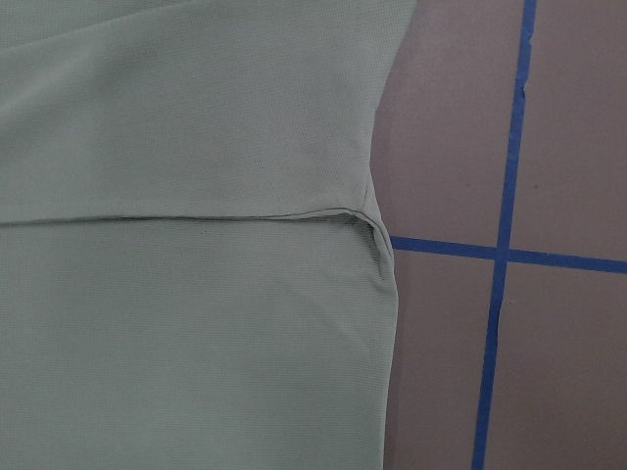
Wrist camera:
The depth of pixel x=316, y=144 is 35.2 cm.
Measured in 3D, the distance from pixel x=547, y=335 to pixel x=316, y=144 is 23.9 cm.
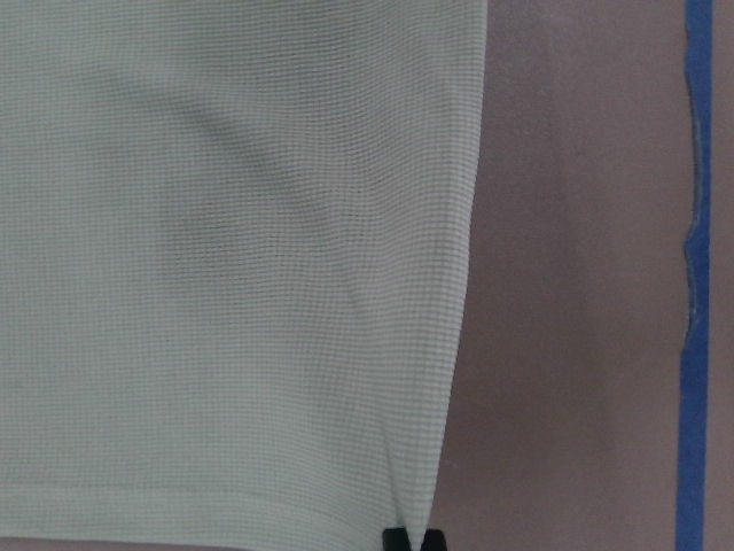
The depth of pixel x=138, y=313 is 20.9 cm.
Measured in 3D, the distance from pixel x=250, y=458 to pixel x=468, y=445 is 8.4 cm.
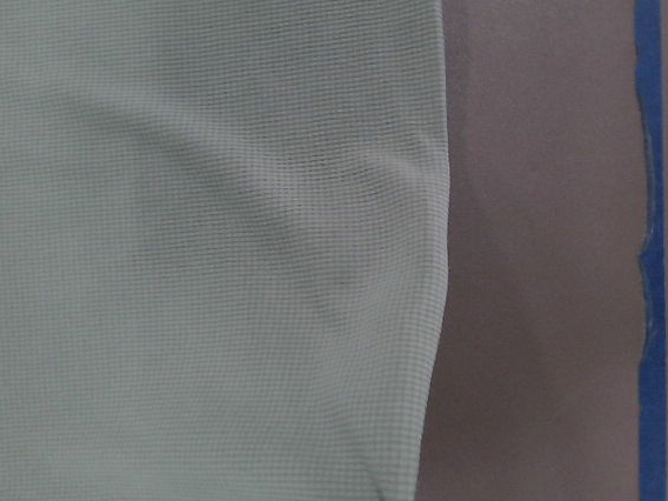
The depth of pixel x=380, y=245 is 20.3 cm.
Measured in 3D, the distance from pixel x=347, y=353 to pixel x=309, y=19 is 13.1 cm.
